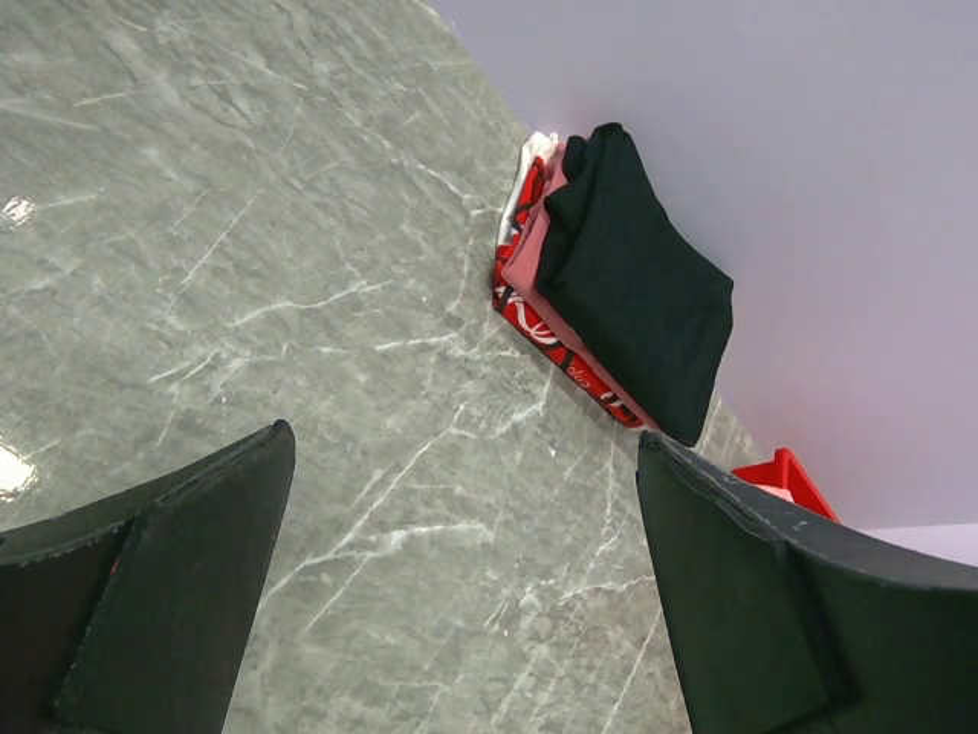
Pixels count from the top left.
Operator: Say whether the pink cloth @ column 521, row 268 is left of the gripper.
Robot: no
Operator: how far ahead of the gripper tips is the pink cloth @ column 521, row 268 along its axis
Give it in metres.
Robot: ~0.300 metres
